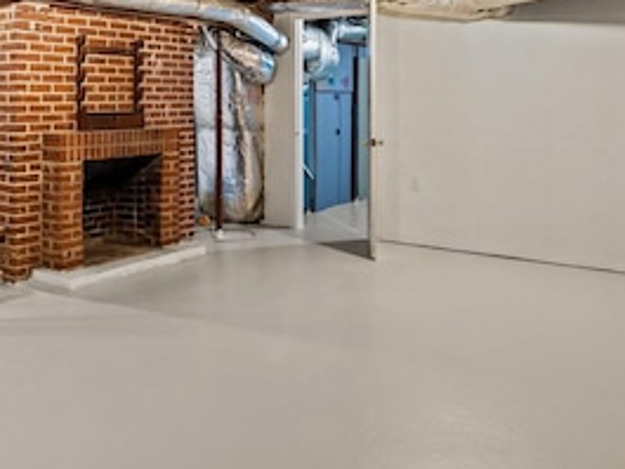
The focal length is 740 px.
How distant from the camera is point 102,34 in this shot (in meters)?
4.81

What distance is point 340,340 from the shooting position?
11.9ft

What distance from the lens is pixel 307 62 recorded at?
280 inches

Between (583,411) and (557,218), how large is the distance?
9.24 feet

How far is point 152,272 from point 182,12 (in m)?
1.80

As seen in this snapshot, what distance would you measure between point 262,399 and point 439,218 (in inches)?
139

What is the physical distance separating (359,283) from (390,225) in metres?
1.63

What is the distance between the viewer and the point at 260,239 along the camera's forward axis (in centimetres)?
615

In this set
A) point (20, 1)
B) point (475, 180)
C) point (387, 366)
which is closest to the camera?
point (387, 366)

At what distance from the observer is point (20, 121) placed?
4318 millimetres

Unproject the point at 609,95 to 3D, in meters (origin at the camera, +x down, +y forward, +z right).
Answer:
(-0.95, 5.32, 1.92)

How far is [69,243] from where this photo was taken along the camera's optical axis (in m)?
4.54

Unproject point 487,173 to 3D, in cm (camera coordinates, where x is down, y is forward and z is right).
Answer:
(-48, 587, 126)

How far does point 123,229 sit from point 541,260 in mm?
3052

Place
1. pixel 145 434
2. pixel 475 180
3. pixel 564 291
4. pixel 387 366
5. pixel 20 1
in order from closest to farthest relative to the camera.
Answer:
pixel 145 434
pixel 387 366
pixel 20 1
pixel 564 291
pixel 475 180

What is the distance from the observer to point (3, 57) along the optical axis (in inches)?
170

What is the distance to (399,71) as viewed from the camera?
614 cm

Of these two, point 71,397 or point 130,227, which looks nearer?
point 71,397

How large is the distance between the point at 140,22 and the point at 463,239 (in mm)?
2959

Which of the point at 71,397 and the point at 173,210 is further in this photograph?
the point at 173,210

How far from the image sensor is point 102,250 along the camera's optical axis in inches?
206

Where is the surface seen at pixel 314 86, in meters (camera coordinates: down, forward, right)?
(-1.58, 7.85, 0.00)

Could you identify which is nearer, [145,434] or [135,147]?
[145,434]
